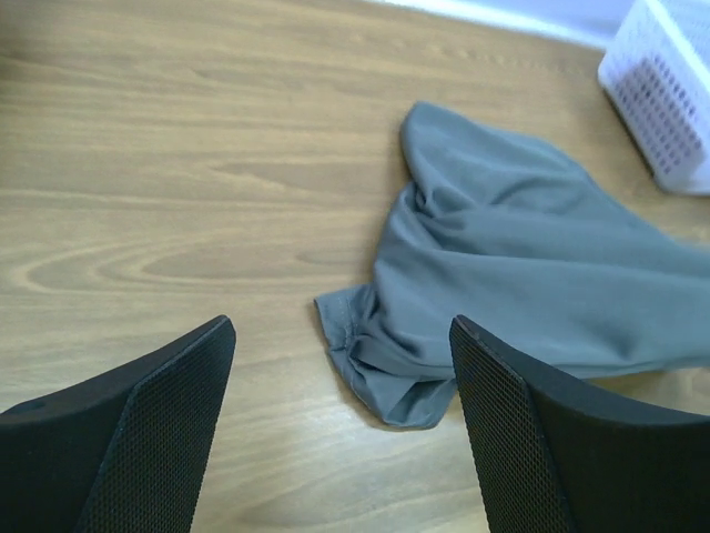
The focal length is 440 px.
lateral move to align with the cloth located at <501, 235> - right 109 millimetres
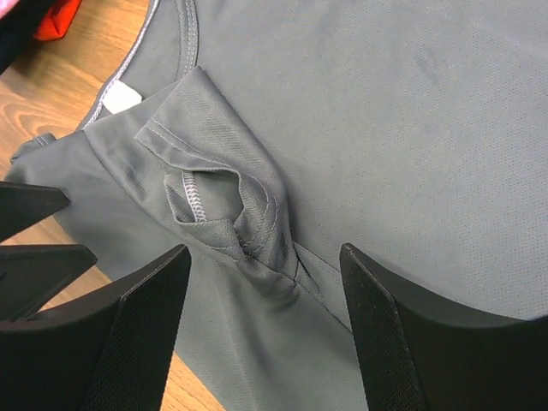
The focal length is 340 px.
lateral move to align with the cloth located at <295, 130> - right 18 millimetres
